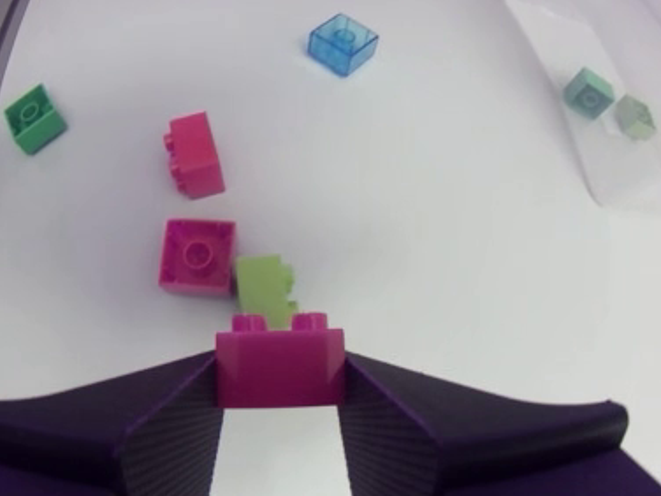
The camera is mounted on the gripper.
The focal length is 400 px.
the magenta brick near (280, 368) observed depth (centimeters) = 9.2
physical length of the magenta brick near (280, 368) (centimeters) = 3.0
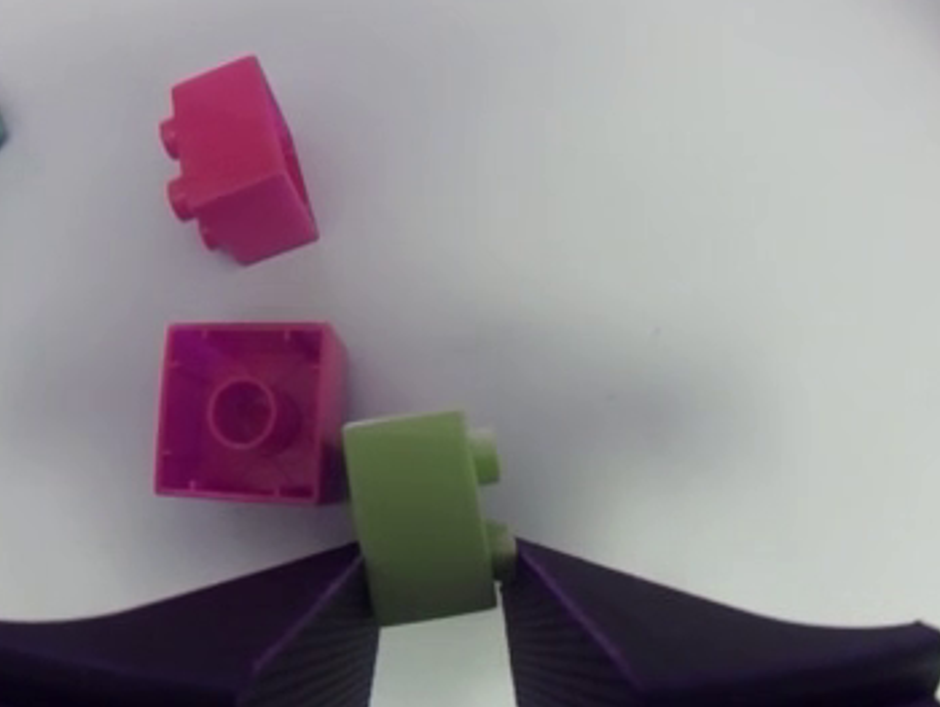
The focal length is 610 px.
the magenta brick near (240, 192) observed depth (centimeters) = 10.2
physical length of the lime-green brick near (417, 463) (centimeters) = 3.2
